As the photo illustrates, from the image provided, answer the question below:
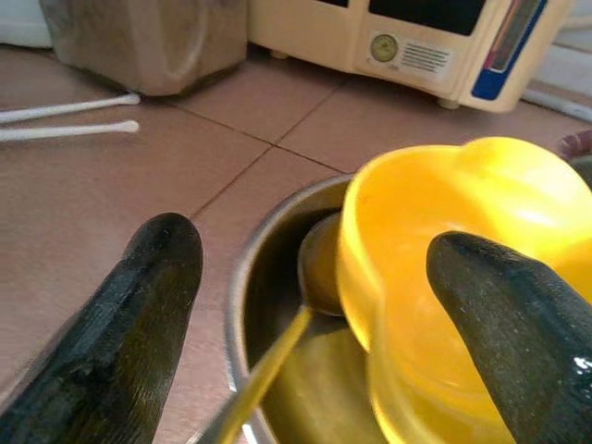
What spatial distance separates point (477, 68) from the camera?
257 mm

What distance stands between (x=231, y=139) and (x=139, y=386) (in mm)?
203

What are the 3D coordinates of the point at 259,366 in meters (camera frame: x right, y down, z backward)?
(-0.012, 0.047, -0.119)

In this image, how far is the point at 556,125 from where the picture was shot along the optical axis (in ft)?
1.050

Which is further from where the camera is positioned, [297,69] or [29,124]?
[297,69]

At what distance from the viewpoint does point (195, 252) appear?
94 millimetres

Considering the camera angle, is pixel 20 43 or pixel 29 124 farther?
pixel 20 43

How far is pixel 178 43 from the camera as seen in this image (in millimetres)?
242

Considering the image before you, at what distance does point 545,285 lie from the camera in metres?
0.069

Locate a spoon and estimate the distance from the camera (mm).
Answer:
[278, 355], 126 mm

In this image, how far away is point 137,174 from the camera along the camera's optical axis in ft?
0.704

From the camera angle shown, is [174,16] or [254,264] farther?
[174,16]

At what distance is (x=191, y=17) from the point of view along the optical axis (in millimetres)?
239

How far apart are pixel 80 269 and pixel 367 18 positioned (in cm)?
24.3

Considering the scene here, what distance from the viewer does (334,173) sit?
9.26 inches

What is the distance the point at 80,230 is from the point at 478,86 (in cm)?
26.9

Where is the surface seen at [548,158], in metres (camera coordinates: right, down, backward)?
(0.109, -0.027, -0.159)

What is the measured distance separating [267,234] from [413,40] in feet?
0.643
